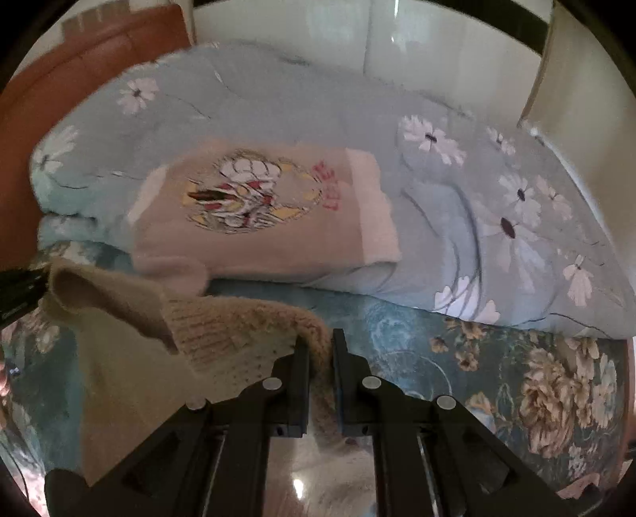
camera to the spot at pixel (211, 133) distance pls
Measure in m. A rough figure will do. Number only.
0.51
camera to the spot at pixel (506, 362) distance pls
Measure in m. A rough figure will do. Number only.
0.26
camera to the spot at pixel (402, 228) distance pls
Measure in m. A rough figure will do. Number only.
0.33
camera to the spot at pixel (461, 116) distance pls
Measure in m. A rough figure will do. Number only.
0.62
